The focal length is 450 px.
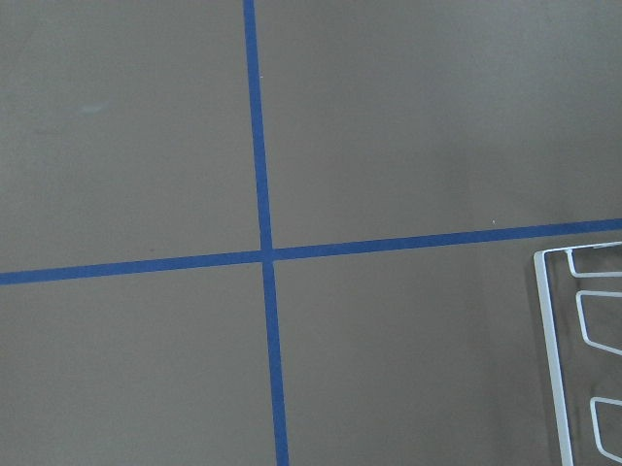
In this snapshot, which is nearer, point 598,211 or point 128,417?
point 128,417

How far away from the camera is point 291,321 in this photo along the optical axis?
0.384 meters

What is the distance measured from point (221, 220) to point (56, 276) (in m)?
0.145

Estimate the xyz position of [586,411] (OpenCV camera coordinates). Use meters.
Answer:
(0.235, 0.151, 0.383)

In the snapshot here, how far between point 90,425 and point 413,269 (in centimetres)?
29.9

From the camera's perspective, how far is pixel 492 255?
0.397 m

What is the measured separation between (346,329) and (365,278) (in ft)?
0.155

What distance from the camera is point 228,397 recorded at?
375mm

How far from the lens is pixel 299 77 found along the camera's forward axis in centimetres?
41.0

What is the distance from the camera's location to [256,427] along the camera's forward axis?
1.224ft

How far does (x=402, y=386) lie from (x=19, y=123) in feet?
1.325

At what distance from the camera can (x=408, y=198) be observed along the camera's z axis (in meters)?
0.400

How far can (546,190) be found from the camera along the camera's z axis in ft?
1.331

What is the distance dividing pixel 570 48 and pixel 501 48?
0.067m

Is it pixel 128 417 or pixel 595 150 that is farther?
pixel 595 150

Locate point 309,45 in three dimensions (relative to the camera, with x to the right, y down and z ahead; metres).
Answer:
(-0.001, -0.174, 0.414)

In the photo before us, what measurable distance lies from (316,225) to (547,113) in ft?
0.781

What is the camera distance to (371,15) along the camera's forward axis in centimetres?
42.0

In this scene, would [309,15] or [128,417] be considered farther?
[309,15]

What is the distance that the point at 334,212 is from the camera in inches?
15.61

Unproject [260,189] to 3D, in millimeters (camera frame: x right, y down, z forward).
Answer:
(-44, -40, 396)
